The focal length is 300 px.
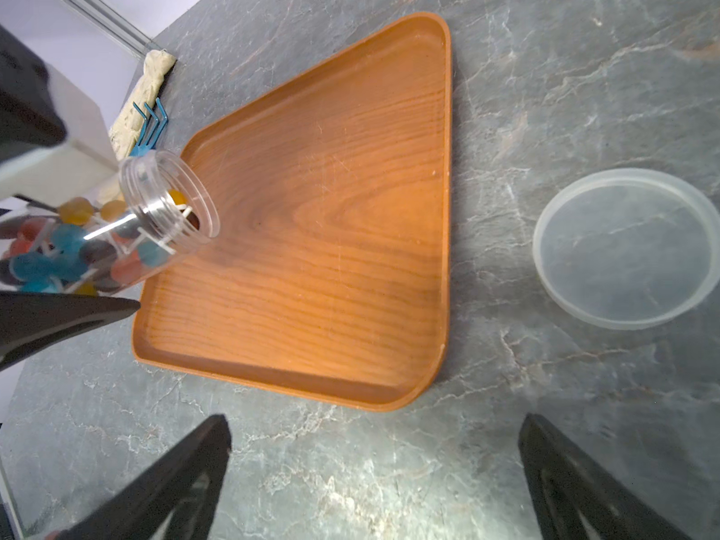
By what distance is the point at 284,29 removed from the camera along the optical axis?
310 mm

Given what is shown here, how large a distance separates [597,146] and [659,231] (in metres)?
0.042

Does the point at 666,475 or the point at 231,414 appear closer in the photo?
the point at 666,475

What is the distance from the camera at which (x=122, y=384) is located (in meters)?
0.312

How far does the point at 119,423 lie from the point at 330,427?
9.85 inches

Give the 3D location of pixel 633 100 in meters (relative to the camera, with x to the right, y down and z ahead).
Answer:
(0.117, -0.067, 0.122)

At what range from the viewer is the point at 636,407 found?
0.332 ft

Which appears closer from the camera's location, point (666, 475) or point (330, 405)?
point (666, 475)

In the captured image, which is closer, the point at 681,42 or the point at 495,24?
the point at 681,42

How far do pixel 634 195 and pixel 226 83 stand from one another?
39.9 centimetres

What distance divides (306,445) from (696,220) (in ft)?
0.644

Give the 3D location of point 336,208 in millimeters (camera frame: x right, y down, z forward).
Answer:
(-15, -38, 199)

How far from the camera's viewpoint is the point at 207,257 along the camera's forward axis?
276mm

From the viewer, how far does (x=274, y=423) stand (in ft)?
0.621

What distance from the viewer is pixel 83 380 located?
14.49 inches

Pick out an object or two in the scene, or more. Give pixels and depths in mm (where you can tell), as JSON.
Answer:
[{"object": "wooden tray", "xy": [335, 210], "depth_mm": 199}, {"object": "jar", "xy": [162, 210]}, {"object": "clear round lid", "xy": [630, 248]}]

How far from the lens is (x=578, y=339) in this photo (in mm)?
115

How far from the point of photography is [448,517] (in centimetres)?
12.5
